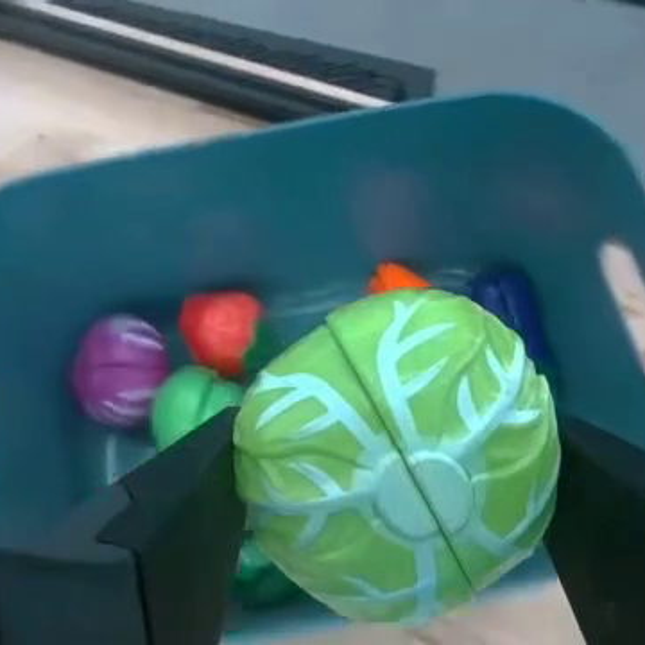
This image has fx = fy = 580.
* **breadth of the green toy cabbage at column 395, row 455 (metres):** 0.049
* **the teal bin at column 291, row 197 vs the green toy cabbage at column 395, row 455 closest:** green toy cabbage
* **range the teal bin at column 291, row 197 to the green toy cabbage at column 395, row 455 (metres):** 0.211
